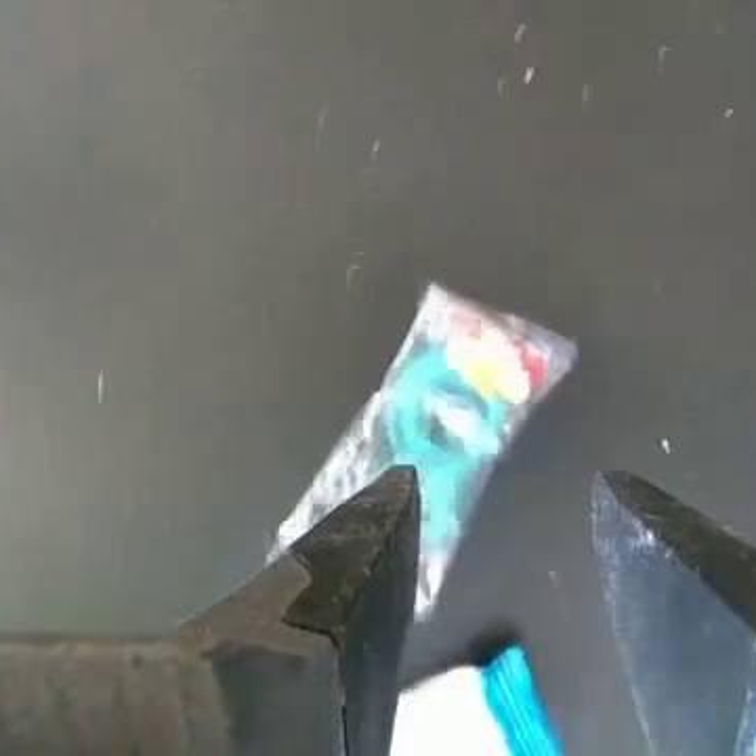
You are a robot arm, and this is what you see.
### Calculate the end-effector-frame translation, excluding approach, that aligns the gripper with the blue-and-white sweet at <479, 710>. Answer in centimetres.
0.4 centimeters to the left, 6.7 centimeters down

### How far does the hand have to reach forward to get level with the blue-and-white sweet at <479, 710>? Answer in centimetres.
2.2 centimeters

